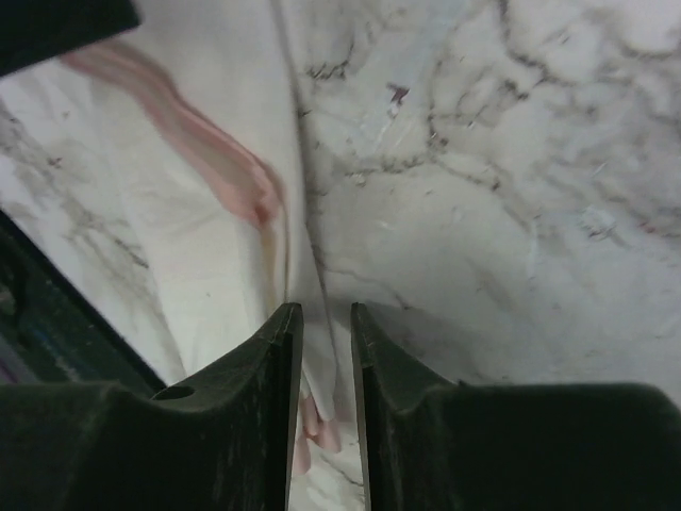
Prompt: Compare the depth of the point at x=398, y=201 and the point at x=644, y=263; which is closer to the camera?
Response: the point at x=644, y=263

Prompt: is the point at x=587, y=309 closer than 20 cm to the camera
(Y/N)
Response: Y

Prompt: More than 5.8 cm between the camera and the point at x=588, y=23? (Y/N)
Response: Y

Prompt: Please tell me the depth of the point at x=55, y=207 as seen from the camera.
Response: about 24 cm

